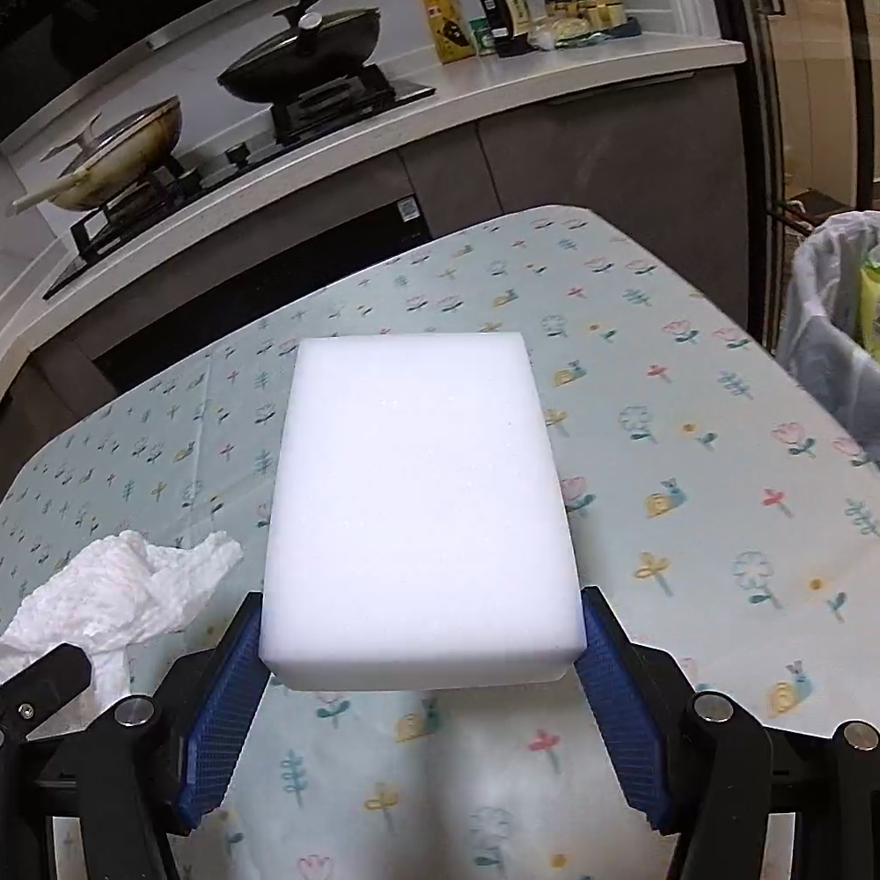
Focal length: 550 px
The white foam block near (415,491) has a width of 6.8 centimetres.
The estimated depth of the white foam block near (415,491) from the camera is 12.7 centimetres.
